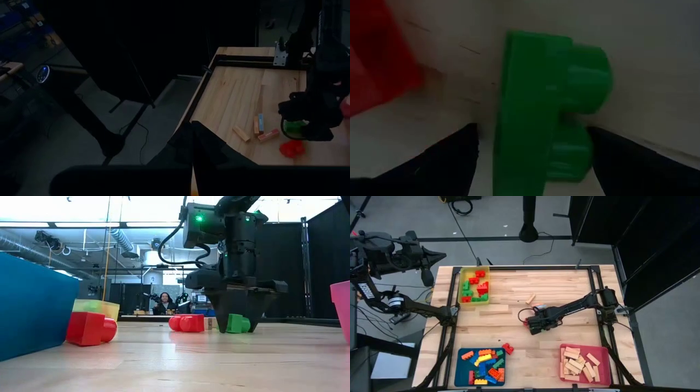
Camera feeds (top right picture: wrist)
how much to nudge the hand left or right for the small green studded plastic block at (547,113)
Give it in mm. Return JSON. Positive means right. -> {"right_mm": 1}
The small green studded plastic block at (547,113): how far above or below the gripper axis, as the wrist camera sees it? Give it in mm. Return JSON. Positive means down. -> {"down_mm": -22}
